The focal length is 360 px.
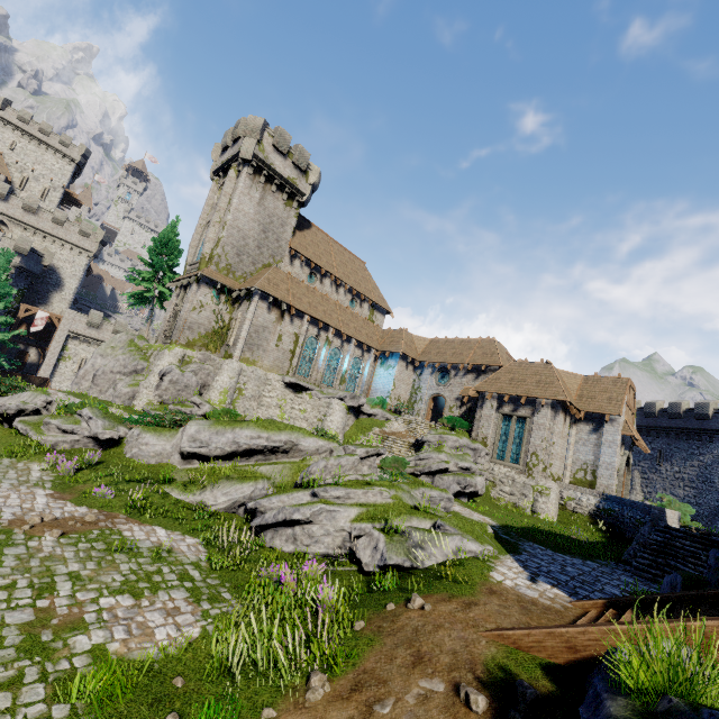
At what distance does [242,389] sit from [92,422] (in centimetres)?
1084

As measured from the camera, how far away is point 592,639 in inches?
217

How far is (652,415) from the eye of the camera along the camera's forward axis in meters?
41.4

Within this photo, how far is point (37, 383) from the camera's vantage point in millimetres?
31078

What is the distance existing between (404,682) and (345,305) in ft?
114

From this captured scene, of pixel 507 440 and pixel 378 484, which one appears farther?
pixel 507 440

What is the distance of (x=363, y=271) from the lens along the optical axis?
42969mm

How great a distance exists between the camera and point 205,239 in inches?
1147

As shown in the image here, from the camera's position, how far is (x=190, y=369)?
2556cm

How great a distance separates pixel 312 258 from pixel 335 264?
145 inches

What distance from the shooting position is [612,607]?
7676 mm

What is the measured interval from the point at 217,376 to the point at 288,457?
1118 cm

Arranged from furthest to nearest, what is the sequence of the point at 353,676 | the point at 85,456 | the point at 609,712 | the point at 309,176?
the point at 309,176
the point at 85,456
the point at 353,676
the point at 609,712

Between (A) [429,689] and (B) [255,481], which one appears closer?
(A) [429,689]

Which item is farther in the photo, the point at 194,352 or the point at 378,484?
the point at 194,352

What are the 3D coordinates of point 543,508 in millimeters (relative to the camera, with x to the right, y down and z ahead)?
(11807, 9569, 23109)

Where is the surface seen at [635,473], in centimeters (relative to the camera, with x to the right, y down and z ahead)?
(3222, 1332, 4200)

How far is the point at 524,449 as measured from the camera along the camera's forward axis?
25.5m

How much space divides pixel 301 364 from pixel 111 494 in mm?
19116

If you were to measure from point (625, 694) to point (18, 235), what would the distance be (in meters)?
66.1

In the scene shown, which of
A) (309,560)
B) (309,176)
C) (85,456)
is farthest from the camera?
(309,176)

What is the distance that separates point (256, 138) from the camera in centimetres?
2970

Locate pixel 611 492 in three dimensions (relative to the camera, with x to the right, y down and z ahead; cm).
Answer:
(1664, 878, 2372)
